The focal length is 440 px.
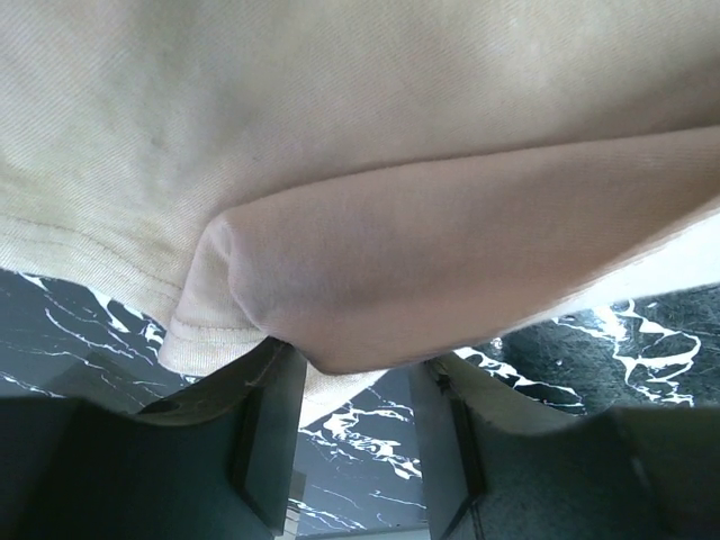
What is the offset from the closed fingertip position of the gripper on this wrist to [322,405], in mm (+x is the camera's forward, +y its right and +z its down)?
(25, -14, 33)

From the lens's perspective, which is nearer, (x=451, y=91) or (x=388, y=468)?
(x=451, y=91)

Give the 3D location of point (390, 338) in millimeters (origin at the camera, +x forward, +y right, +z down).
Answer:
(115, 8, 17)

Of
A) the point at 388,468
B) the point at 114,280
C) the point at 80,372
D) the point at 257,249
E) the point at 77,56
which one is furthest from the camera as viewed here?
the point at 388,468

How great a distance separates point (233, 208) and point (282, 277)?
24 mm

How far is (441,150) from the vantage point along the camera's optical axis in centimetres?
10.4

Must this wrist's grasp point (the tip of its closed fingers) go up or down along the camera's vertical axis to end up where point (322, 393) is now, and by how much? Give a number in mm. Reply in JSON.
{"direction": "down", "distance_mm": 26}

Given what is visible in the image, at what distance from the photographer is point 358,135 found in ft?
0.34

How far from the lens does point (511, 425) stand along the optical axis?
0.208 feet

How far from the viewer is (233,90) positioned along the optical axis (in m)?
0.10

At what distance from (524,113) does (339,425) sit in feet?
0.58

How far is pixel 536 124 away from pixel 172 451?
0.09 meters

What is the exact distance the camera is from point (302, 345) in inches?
4.79

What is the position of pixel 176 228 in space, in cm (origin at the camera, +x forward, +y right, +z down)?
(13.1, -5.6, -1.4)

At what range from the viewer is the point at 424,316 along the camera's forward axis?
113 millimetres

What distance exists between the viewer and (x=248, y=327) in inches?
5.60

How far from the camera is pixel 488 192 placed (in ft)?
0.34

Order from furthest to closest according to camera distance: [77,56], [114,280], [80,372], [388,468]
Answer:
[388,468], [80,372], [114,280], [77,56]

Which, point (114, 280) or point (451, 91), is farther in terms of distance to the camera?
point (114, 280)

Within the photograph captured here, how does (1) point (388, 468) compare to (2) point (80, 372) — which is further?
(1) point (388, 468)

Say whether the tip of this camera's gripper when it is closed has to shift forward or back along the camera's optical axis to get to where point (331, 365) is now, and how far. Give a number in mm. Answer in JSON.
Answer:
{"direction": "back", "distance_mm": 29}

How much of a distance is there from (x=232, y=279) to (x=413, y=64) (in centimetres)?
7.4

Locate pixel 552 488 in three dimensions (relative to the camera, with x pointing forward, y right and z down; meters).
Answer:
(0.050, 0.022, 0.025)

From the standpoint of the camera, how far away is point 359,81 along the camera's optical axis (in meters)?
0.09

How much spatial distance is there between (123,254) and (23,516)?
0.12m

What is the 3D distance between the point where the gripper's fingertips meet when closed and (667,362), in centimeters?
11.3

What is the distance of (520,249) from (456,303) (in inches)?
0.79
